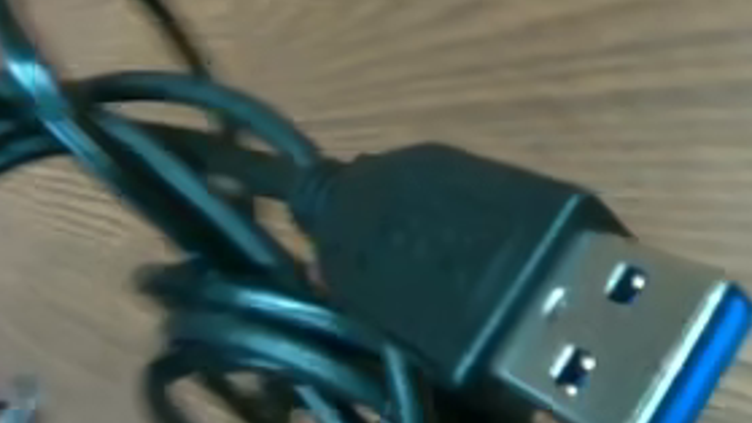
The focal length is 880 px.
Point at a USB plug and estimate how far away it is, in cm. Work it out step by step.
Pixel: (553, 319)
Edges: (453, 389), (576, 186)
Apparent size = √((576 − 453)² + (389 − 186)²) = 237 px
True size ≈ 2.5 cm
Depth = focal length × true size ÷ apparent size = 880 × 2.5 ÷ 237 = 9.3 cm
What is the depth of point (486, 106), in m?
0.366
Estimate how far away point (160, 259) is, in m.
0.444
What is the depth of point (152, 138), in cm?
11.3
